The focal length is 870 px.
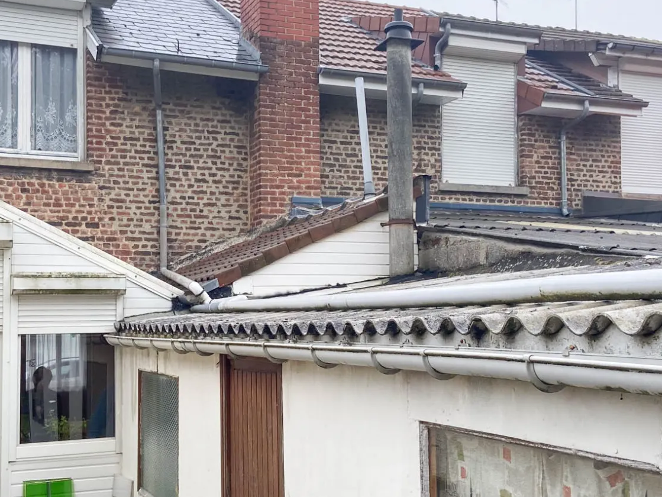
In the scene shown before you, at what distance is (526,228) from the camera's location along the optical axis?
856 cm

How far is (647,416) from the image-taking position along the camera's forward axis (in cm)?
250

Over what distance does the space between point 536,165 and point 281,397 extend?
8272 mm

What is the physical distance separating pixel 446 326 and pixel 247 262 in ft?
16.4

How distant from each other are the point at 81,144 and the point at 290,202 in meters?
2.46

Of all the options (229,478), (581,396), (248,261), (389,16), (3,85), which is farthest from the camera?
(389,16)

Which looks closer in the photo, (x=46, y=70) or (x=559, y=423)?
(x=559, y=423)

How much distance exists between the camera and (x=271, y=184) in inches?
400

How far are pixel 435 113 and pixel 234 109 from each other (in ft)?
9.03

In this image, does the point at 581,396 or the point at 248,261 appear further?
the point at 248,261

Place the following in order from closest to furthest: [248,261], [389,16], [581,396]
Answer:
1. [581,396]
2. [248,261]
3. [389,16]

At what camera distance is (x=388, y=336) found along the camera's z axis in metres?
3.46

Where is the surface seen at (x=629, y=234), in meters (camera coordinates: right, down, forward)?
(2.77, -0.13, 8.11)

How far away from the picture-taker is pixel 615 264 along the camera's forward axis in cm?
414

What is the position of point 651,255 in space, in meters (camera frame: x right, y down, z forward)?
(2.10, 0.05, 5.73)

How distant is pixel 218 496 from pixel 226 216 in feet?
16.4

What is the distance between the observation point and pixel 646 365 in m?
2.17

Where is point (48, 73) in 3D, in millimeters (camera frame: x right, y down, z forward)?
(-3145, -1949, 9751)

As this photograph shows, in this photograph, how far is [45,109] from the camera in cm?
969

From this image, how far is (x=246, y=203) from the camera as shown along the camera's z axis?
34.5 feet

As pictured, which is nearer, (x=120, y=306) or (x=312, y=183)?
(x=120, y=306)

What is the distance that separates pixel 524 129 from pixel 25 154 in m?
6.72

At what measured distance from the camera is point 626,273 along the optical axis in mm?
2624
